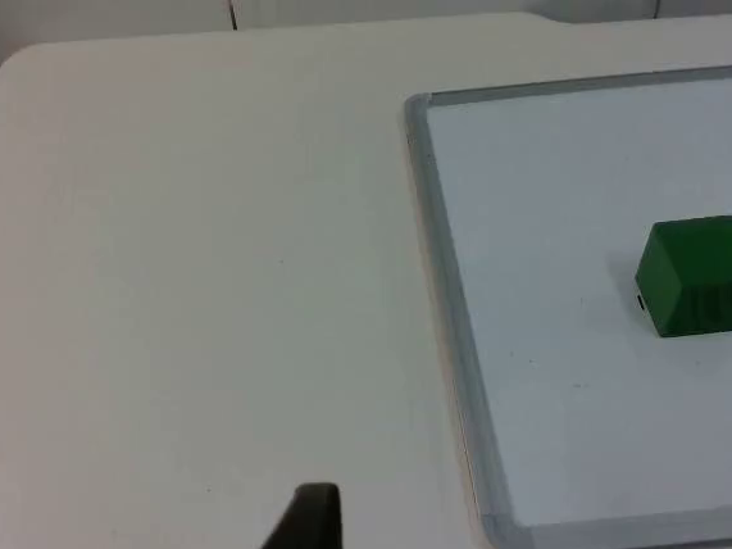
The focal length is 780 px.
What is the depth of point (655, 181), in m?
0.564
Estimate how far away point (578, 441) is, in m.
0.432
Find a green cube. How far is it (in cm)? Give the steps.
Pixel: (701, 275)
Endpoints: (694, 218), (706, 333)
Apparent size = sqrt((706 - 694)^2 + (333 - 218)^2) = 116 px
Real size: about 6.7 cm
Distance from the camera = focal length * real size / apparent size = 780 * 6.7 / 116 = 45.1 cm
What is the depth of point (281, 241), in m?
0.546
